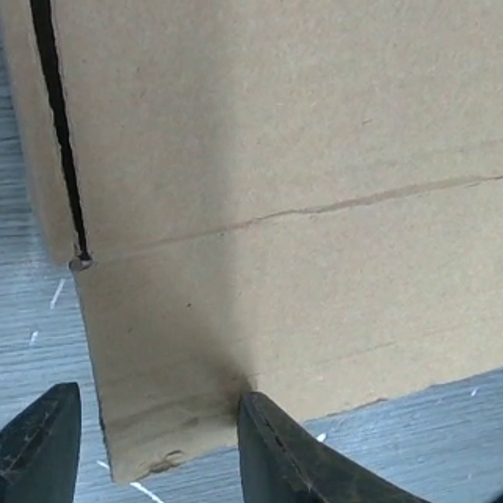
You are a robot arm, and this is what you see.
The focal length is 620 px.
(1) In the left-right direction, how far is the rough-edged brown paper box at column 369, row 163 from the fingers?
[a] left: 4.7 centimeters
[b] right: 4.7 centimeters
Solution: b
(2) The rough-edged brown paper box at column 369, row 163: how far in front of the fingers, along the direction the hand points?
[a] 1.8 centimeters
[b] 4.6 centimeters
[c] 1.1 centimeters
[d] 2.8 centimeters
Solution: d
